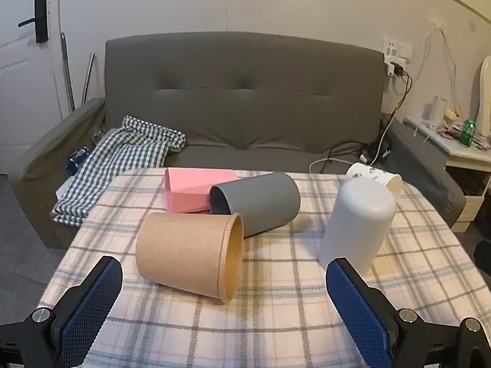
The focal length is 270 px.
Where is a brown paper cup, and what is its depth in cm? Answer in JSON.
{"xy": [186, 251], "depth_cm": 21.8}
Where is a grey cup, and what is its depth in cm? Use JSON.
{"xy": [267, 200], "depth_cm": 30.9}
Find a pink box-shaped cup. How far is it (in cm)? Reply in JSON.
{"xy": [188, 187], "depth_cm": 33.3}
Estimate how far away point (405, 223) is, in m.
0.351
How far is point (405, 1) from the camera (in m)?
0.762
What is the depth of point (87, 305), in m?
0.075
